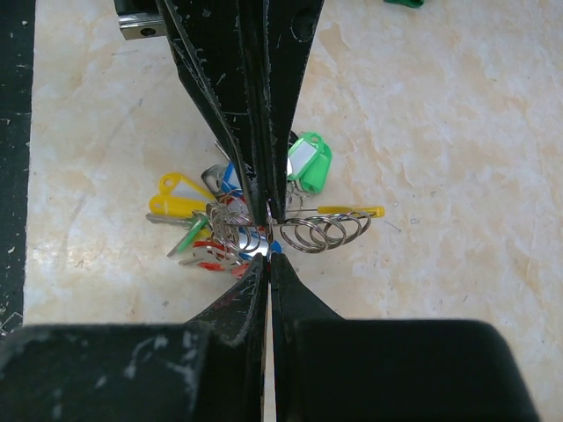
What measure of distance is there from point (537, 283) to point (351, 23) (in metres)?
0.34

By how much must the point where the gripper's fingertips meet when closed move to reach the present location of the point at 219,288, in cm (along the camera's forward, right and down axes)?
(10.8, -4.2, 3.6)

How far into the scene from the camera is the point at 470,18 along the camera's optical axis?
0.40 metres

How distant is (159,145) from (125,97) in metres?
0.04

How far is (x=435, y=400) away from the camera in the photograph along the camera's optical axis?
30 millimetres

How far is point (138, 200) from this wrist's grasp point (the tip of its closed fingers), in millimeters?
143

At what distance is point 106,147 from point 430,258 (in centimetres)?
29.3

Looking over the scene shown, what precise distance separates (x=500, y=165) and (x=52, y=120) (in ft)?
1.40

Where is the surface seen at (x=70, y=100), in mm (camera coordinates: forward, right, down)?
(244, -151, -81)

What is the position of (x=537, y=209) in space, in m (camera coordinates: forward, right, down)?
(0.387, 0.292, -0.005)

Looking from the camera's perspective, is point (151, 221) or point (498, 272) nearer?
point (151, 221)

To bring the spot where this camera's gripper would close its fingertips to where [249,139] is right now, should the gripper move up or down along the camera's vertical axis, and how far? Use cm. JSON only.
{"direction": "up", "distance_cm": 4.6}

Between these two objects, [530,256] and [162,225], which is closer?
[162,225]

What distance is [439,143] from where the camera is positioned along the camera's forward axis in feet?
1.16

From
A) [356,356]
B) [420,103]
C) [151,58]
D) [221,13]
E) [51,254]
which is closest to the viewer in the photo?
[356,356]

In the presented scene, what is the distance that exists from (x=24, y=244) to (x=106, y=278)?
2.33 inches

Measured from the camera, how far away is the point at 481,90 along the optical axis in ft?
1.27

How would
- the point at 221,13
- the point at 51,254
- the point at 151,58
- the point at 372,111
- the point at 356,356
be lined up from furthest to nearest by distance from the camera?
1. the point at 372,111
2. the point at 151,58
3. the point at 51,254
4. the point at 221,13
5. the point at 356,356

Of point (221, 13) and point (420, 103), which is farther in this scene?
point (420, 103)

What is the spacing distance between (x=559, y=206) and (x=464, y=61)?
20.2 centimetres

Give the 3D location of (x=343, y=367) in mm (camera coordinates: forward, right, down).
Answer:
(31, 6, 14)

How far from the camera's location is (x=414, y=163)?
338 mm

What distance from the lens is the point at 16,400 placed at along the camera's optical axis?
2.9 centimetres

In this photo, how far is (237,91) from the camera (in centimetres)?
10.7

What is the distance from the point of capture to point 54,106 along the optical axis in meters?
0.24

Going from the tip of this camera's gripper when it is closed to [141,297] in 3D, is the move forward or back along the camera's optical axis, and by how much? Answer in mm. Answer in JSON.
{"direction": "forward", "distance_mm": 89}

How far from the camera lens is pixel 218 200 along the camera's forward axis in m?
0.26
